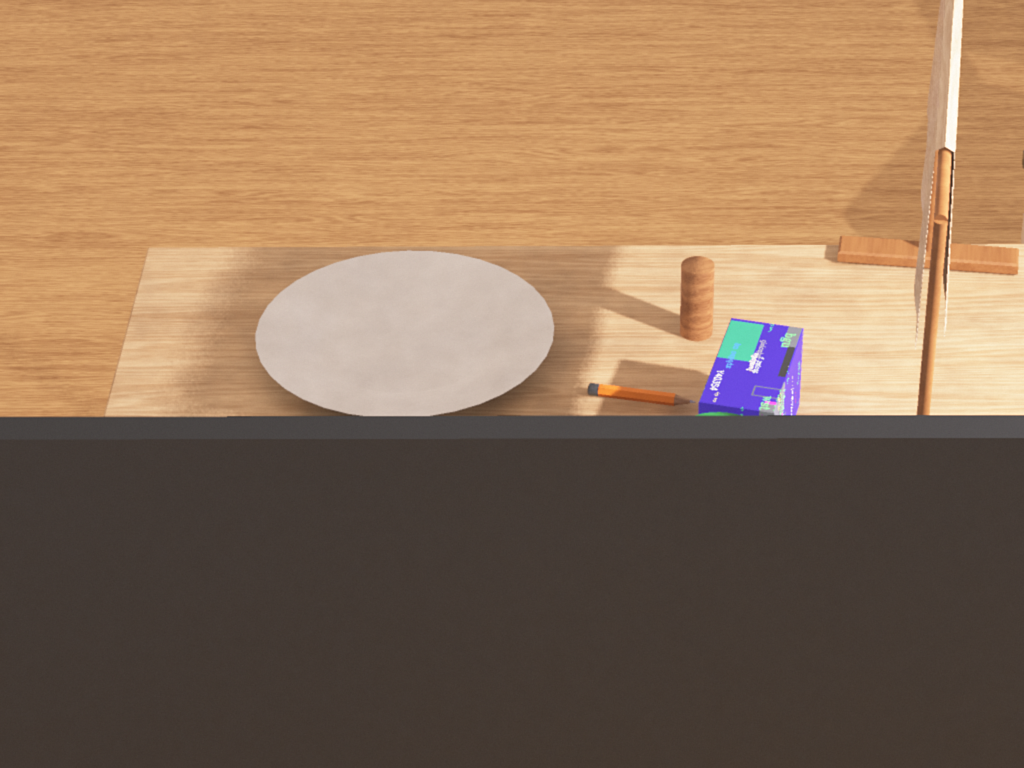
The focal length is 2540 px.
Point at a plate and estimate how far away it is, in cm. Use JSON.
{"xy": [404, 334], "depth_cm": 220.2}
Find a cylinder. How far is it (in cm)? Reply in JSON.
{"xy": [697, 298], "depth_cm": 216.9}
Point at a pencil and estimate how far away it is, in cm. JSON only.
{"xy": [636, 394], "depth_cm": 211.8}
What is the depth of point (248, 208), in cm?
419.5
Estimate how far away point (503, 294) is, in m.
2.235
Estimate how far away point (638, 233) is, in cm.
410.7
